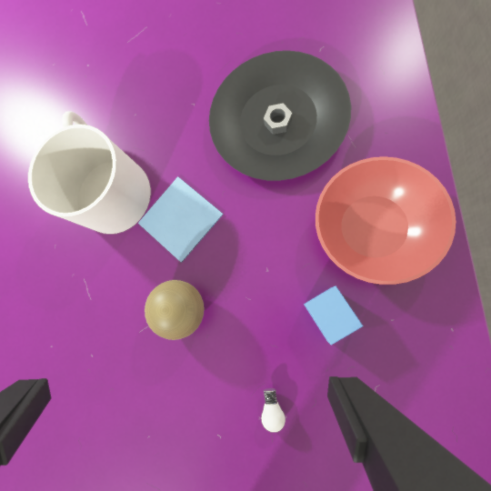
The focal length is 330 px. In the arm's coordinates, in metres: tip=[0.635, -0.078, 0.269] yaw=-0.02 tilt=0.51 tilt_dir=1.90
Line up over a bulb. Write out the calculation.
Bulb: pixel (272, 412)
Going straight down, the gripper lands at: (260, 326)
Gap right in the image ≈ 0.010 m
Gap up in the image ≈ -0.074 m
Image right, in the arm's axes = (cos(yaw), sin(yaw)) = (cos(-0.02), sin(-0.02)) = (1.000, -0.020)
Image up, in the arm's axes = (-sin(yaw), cos(yaw)) = (0.020, 1.000)
Move = gap right × image right + gap up × image up = 0.010 × (1.000, -0.020) + (-0.074) × (0.020, 1.000) = (0.009, -0.074) m
New position = tip + move = (0.635, -0.078) + (0.009, -0.074) = (0.644, -0.152) m
Length of the move = √(0.009² + (-0.074)²) = 0.075 m
Lined up before moving (within 0.02 m)? 0.075 ≥ 0.02, so no
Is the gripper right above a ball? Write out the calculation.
Ball: pixel (174, 309)
Going straight down, the gripper lands at: (260, 326)
Gap right in the image ≈ -0.072 m
Gap up in the image ≈ 0.018 m
Image right, in the arm's axes = (cos(yaw), sin(yaw)) = (cos(-0.02), sin(-0.02)) = (1.000, -0.020)
Image up, in the arm's axes = (-sin(yaw), cos(yaw)) = (0.020, 1.000)
Move = gap right × image right + gap up × image up = -0.072 × (1.000, -0.020) + 0.018 × (0.020, 1.000) = (-0.072, 0.019) m
New position = tip + move = (0.635, -0.078) + (-0.072, 0.019) = (0.563, -0.059) m
Length of the move = √((-0.072)² + 0.019²) = 0.074 m
Lined up (within 0.02 m)? 0.074 ≥ 0.02, so no
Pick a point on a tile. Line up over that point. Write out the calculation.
Tile: pixel (180, 219)
Going straight down, the gripper lands at: (260, 326)
Gap right in the image ≈ -0.085 m
Gap up in the image ≈ 0.113 m
Image right, in the arm's axes = (cos(yaw), sin(yaw)) = (cos(-0.02), sin(-0.02)) = (1.000, -0.020)
Image up, in the arm's axes = (-sin(yaw), cos(yaw)) = (0.020, 1.000)
Move = gap right × image right + gap up × image up = -0.085 × (1.000, -0.020) + 0.113 × (0.020, 1.000) = (-0.083, 0.115) m
New position = tip + move = (0.635, -0.078) + (-0.083, 0.115) = (0.552, 0.037) m
Length of the move = √((-0.083)² + 0.115²) = 0.142 m
Lined up before moving (within 0.02 m)? 0.142 ≥ 0.02, so no
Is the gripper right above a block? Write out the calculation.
Block: pixel (333, 315)
Going straight down, the gripper lands at: (260, 326)
Gap right in the image ≈ 0.066 m
Gap up in the image ≈ 0.013 m
Image right, in the arm's axes = (cos(yaw), sin(yaw)) = (cos(-0.02), sin(-0.02)) = (1.000, -0.020)
Image up, in the arm's axes = (-sin(yaw), cos(yaw)) = (0.020, 1.000)
Move = gap right × image right + gap up × image up = 0.066 × (1.000, -0.020) + 0.013 × (0.020, 1.000) = (0.066, 0.012) m
New position = tip + move = (0.635, -0.078) + (0.066, 0.012) = (0.701, -0.066) m
Length of the move = √(0.066² + 0.012²) = 0.067 m
Lined up (within 0.02 m)? 0.067 ≥ 0.02, so no
